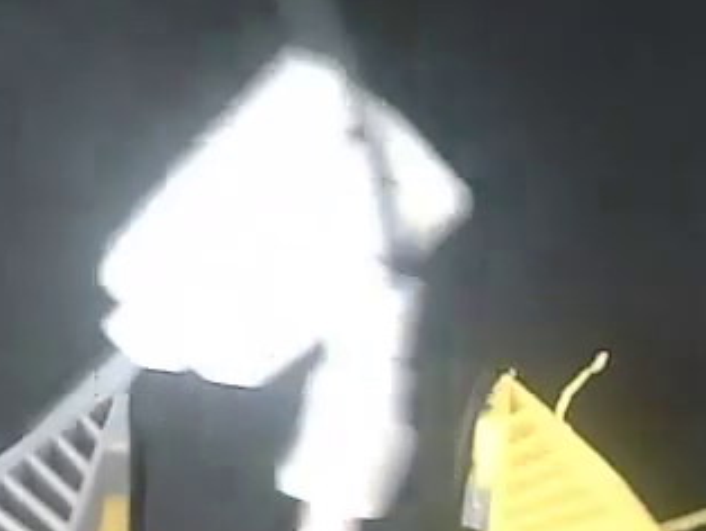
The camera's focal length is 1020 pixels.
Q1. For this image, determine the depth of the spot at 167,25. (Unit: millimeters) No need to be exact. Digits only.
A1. 161

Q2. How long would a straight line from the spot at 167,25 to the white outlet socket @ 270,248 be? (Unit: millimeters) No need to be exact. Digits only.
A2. 39

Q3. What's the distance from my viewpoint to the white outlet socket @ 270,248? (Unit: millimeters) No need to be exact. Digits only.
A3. 166

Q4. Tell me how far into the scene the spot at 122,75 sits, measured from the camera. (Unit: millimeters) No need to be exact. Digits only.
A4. 162

